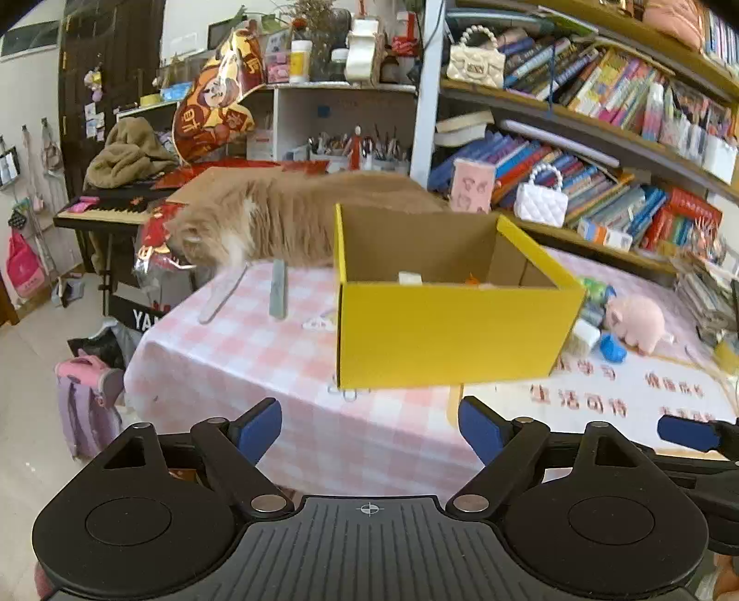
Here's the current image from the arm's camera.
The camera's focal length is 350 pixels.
nearer to lens (the pink plush pig @ (639, 321) / the yellow cardboard box @ (443, 333)) ... The yellow cardboard box.
Distance (the long-haired ginger cat @ (277, 217), pixel (276, 167)) ... 37.0 centimetres.
distance from the yellow cardboard box @ (443, 333) to the pink checked tablecloth @ (258, 356) ... 19.1 centimetres.
deeper of pixel (207, 69) and the long-haired ginger cat @ (277, 217) ... Pixel (207, 69).
pixel (89, 361) distance from lens ... 78.9 centimetres.
camera range to the pink checked tablecloth @ (258, 356) ... 35.0 centimetres.
shallower of pixel (261, 131) and pixel (343, 281) ... Pixel (343, 281).
